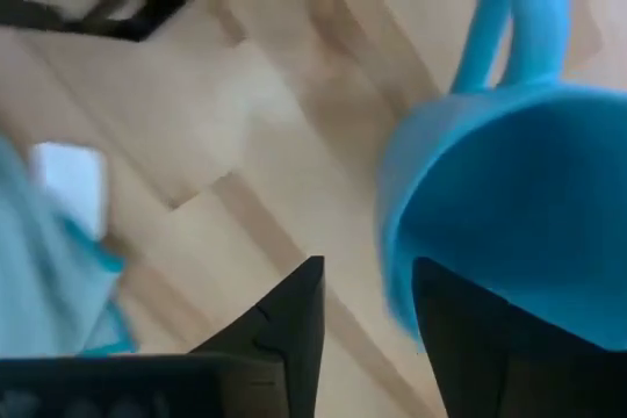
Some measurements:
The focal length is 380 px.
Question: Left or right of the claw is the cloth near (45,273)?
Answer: left

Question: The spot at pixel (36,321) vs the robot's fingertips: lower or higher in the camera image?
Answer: lower

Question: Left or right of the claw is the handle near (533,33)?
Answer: right

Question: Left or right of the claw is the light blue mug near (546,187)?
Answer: right

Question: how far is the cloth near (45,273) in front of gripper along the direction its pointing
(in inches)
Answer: 2.8 in

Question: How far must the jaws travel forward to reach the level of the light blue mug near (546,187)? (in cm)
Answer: 5.7 cm

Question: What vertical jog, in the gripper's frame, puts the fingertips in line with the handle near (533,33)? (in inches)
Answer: 2.5 in up

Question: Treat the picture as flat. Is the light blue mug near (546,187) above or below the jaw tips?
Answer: above

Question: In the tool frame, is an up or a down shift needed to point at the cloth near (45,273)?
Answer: down

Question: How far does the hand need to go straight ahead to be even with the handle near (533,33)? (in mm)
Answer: 13 mm

